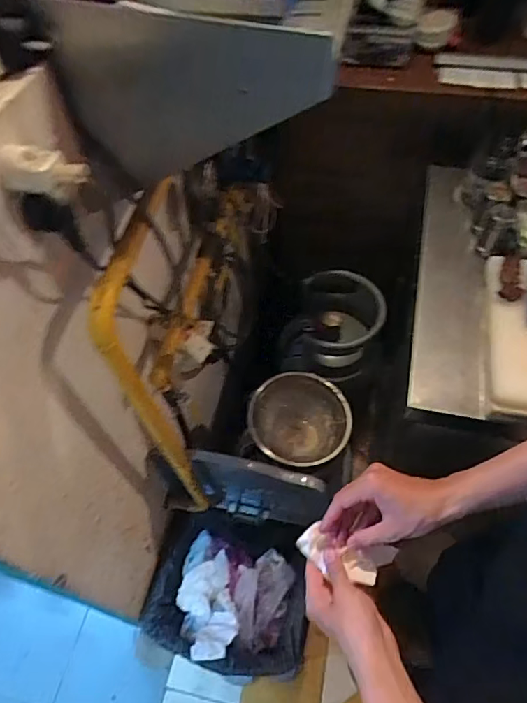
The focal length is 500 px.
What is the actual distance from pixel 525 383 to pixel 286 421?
1.678 ft

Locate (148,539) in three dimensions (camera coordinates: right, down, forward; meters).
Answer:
(-0.234, 0.383, 1.013)

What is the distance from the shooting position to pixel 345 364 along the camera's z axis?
1284mm

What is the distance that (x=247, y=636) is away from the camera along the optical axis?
41.26 inches

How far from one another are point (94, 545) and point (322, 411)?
1.738 ft

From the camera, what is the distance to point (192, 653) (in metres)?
0.987

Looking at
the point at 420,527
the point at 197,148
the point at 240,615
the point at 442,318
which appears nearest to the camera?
the point at 420,527

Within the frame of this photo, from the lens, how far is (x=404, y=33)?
39.83 inches

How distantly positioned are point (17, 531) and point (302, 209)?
3.074 ft

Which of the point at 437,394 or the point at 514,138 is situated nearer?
the point at 437,394

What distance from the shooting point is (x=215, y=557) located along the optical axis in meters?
1.115

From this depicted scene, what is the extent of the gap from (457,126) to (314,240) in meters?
0.427

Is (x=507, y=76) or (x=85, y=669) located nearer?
(x=507, y=76)

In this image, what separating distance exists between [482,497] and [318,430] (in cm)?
61.5

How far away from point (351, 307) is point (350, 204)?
0.907ft

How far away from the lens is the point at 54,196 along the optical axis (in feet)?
1.491

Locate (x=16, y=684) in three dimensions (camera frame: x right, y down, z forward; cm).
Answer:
(-67.5, 91.0, 136.2)

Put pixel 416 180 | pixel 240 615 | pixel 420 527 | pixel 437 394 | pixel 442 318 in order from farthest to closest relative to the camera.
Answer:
pixel 416 180
pixel 240 615
pixel 442 318
pixel 437 394
pixel 420 527

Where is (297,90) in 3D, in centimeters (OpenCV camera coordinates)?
(4.0, -31.0, 59.2)

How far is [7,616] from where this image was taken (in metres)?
1.426

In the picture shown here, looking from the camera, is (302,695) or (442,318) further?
(302,695)

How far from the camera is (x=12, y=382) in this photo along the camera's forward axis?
53.5cm

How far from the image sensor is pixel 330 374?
4.324 feet
